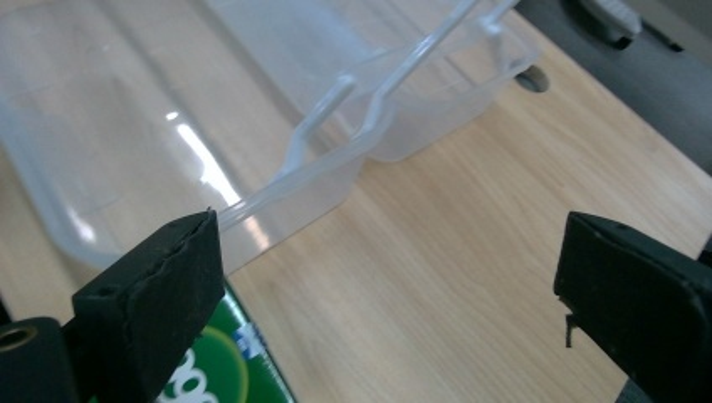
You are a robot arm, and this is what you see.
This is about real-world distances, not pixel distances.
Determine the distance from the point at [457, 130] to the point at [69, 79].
34.8 centimetres
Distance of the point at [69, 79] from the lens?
29.8 centimetres
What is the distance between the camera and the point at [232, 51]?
35.2 centimetres
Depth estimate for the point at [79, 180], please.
26.3 centimetres
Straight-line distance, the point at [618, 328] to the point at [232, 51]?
36.9 centimetres
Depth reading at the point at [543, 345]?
28.5 centimetres
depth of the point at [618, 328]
7.4 centimetres
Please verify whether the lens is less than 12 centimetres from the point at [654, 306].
yes
